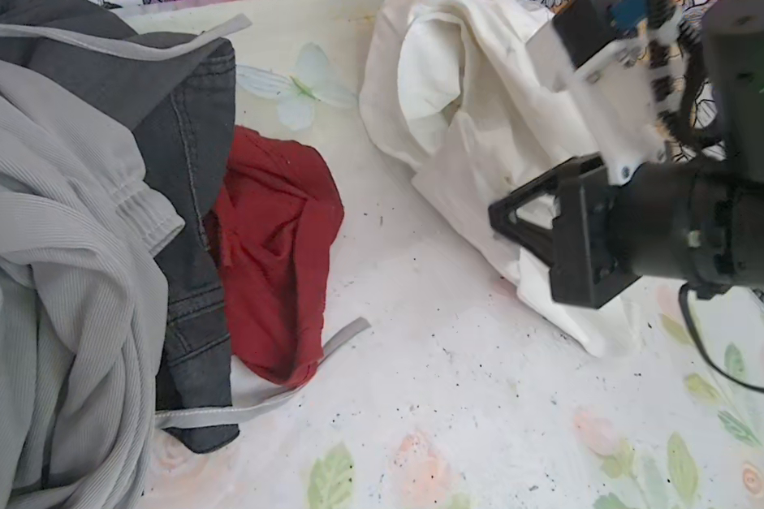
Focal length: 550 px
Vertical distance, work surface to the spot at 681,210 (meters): 0.215
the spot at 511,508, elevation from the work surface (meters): 0.000
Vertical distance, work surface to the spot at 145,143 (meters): 0.081
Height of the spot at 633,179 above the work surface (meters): 0.201
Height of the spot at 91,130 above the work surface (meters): 0.098
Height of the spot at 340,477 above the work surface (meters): 0.000
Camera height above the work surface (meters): 0.352
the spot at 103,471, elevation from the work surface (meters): 0.085
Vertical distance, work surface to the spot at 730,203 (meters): 0.232
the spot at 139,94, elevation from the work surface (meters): 0.099
